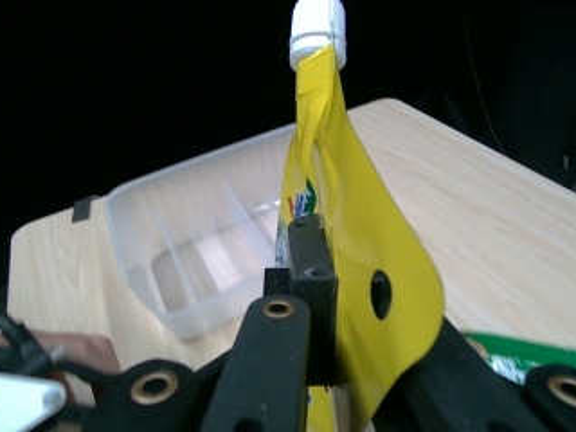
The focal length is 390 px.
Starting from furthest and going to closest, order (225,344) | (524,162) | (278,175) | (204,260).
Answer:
1. (524,162)
2. (278,175)
3. (204,260)
4. (225,344)

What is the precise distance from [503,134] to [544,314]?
1.204 meters

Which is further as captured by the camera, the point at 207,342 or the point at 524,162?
the point at 524,162

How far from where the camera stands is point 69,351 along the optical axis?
0.772ft

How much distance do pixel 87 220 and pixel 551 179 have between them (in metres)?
1.414

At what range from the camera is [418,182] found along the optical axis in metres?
0.488

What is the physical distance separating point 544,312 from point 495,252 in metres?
0.072

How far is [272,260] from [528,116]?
3.992ft

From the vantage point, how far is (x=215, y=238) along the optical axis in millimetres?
447

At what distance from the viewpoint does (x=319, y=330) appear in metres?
0.080

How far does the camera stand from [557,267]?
0.371 m

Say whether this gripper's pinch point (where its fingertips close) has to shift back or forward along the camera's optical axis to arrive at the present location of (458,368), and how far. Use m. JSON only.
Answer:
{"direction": "back", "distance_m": 0.056}

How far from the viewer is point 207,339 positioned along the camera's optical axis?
34.8 cm

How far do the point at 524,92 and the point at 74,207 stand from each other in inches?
51.95

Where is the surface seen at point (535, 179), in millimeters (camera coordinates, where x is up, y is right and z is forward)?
(44, 296, 471)

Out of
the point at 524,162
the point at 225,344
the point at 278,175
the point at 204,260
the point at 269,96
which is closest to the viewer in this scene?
the point at 225,344

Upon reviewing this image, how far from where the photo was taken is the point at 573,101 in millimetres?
1144

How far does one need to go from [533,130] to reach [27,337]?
4.786ft

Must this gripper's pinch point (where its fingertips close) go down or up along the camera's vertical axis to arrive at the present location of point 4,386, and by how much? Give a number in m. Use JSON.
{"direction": "down", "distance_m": 0.067}

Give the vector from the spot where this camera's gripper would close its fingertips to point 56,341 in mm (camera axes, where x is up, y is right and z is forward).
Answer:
(-71, -151, 128)

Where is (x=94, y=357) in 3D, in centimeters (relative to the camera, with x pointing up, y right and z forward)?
(-9.0, -12.3, 24.6)

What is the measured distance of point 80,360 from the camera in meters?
0.233

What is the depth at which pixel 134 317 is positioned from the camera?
0.374 metres

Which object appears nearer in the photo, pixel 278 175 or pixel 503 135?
pixel 278 175

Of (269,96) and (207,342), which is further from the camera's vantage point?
(269,96)

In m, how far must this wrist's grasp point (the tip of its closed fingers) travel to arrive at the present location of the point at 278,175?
0.355

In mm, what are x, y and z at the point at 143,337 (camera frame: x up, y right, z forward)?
(-112, -133, 356)
